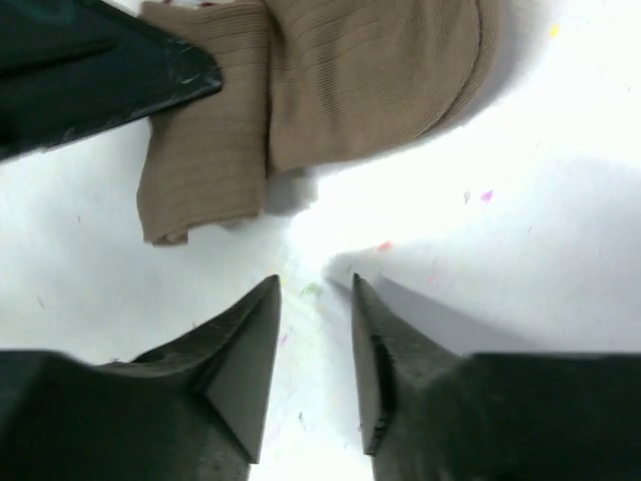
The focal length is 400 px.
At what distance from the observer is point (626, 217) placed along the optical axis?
120mm

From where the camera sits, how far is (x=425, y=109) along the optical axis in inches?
5.15

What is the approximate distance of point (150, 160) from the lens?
157 mm

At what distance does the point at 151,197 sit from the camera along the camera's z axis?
159 mm

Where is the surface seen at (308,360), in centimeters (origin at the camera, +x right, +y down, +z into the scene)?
(-0.9, 5.6, 18.0)

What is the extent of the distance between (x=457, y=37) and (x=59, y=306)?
0.289m

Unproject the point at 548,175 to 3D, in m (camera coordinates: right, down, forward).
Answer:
(0.072, -0.020, 0.128)

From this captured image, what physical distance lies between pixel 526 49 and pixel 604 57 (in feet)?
0.072

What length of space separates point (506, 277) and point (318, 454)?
0.120m

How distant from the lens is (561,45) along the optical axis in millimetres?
121

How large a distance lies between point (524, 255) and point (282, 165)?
95 mm

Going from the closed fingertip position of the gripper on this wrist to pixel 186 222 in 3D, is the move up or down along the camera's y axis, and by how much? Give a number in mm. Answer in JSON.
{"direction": "up", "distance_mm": 25}

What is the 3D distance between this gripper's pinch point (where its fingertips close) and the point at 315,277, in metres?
0.023

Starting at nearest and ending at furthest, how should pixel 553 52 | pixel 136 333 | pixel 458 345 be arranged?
pixel 553 52
pixel 458 345
pixel 136 333

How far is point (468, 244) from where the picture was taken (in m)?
0.142

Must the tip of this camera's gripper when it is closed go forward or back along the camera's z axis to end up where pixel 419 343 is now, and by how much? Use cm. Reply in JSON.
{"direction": "back", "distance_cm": 6.4}

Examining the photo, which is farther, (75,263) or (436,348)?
(75,263)

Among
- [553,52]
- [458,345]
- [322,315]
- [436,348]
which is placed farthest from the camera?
[322,315]

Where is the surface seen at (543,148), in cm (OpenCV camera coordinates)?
(7.0, -2.9, 12.7)

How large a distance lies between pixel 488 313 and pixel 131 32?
15.9cm

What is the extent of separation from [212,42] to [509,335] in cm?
15.2

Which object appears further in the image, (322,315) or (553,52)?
(322,315)

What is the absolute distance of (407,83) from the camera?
13.2cm

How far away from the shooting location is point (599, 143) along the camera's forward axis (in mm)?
120

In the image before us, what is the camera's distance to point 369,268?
6.33 inches

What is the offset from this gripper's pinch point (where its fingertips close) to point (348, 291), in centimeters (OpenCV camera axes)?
(1.3, 0.4, 1.7)
